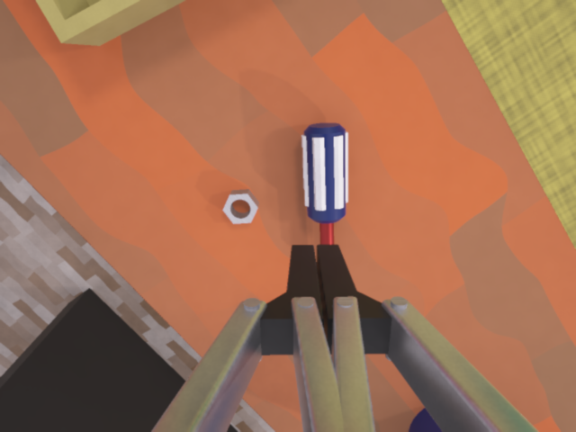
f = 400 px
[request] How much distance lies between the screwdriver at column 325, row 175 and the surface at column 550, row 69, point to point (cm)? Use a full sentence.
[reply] The estimated distance from the surface at column 550, row 69 to the screwdriver at column 325, row 175 is 14.2 cm.
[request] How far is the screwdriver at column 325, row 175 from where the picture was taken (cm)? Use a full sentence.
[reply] The screwdriver at column 325, row 175 lies at roughly 22.8 cm from the camera.
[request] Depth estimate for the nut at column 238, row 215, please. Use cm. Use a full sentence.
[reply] Measured from the camera, the nut at column 238, row 215 is 25.8 cm away.
